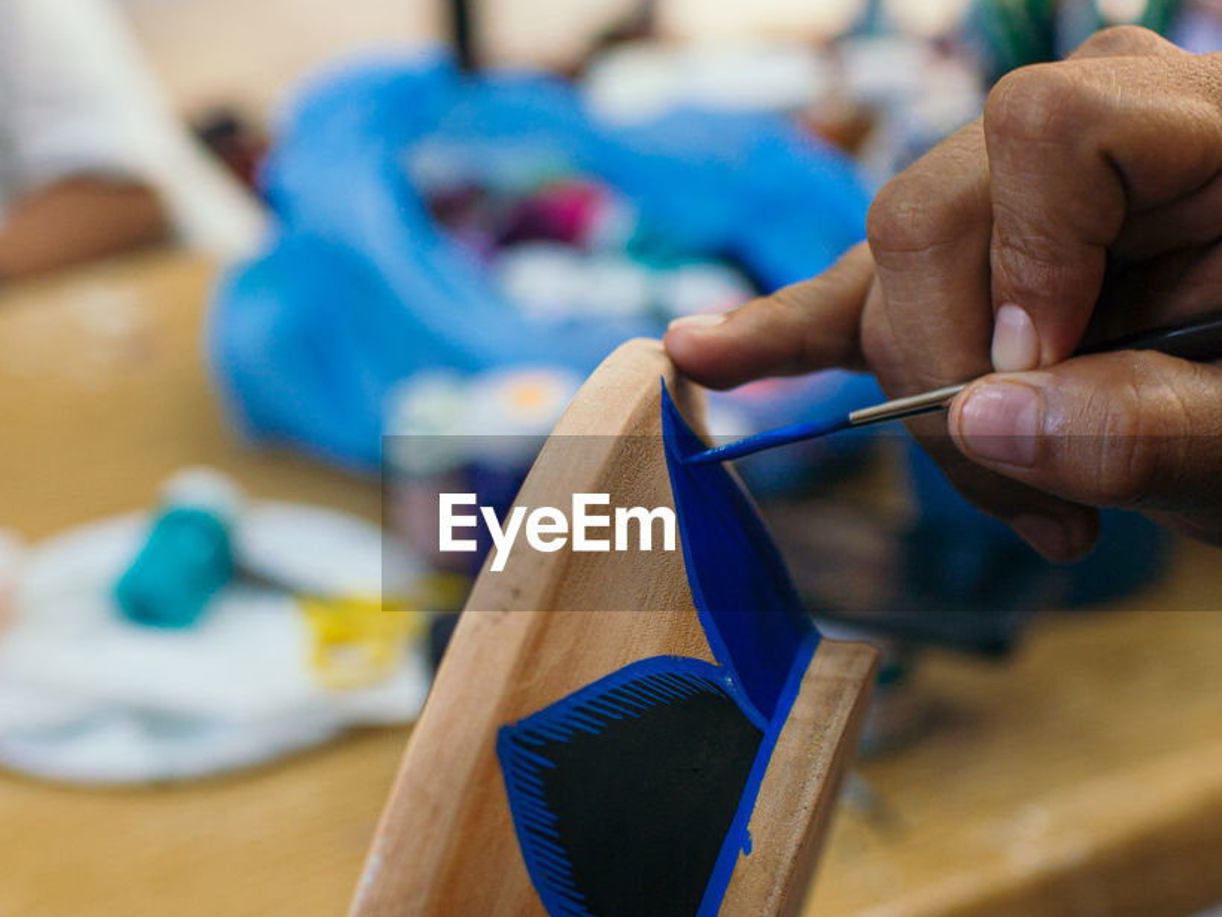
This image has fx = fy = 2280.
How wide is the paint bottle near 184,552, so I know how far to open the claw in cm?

3.4 centimeters

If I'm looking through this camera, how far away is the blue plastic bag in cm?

88.0 centimeters

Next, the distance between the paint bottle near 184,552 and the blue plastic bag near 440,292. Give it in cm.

14.7 centimeters

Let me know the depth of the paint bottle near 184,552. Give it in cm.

81.1 centimeters

